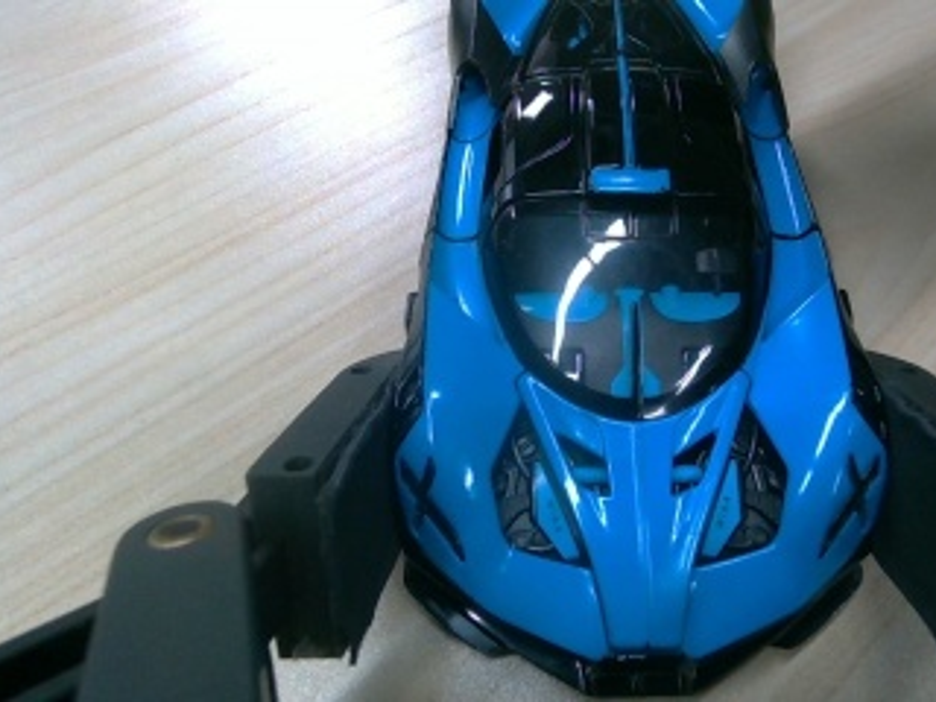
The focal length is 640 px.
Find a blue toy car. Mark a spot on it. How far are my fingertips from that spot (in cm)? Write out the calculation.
Where the fingertips would meet: pixel (619, 393), depth ≈ 11.4 cm
Blue toy car: pixel (639, 460), depth ≈ 7.5 cm
Forward = object depth - fingertip depth = 7.5 - 11.4 = -3.9 cm
Right of the fingertips ≈ -0.1 cm
Down from the fingertips ≈ 0.5 cm
Distance = sqrt(forward^2 + right^2 + down^2) = sqrt((-3.9)^2 + (-0.1)^2 + 0.5^2) = 3.9 cm
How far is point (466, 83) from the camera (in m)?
0.104
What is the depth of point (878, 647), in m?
0.093
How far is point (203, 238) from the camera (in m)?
0.132
